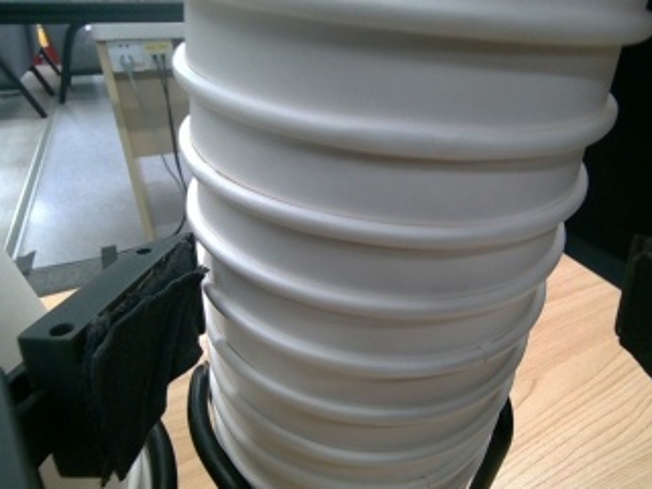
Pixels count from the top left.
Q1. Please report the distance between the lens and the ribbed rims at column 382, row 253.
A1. roughly 6.0 centimeters

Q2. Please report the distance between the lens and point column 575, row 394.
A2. roughly 28.8 centimeters

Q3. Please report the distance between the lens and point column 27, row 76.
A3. roughly 322.3 centimeters

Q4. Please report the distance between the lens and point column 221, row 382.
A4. roughly 9.3 centimeters

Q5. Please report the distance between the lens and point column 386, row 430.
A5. roughly 8.1 centimeters

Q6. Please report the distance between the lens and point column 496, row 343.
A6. roughly 7.3 centimeters

